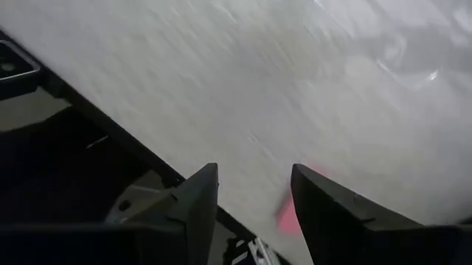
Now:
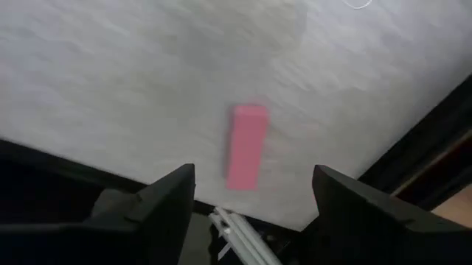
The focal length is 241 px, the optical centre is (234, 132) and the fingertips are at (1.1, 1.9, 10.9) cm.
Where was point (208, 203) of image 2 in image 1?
[251, 232]
